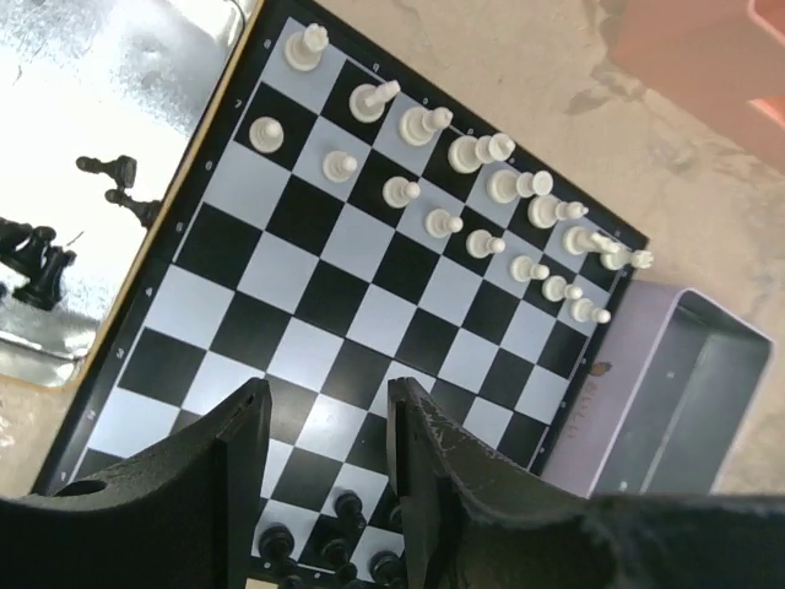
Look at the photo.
(1) you're the gripper. is the shiny metal tray at [7, 111] less than 8 cm from your fingertips? Answer yes or no.
Solution: no
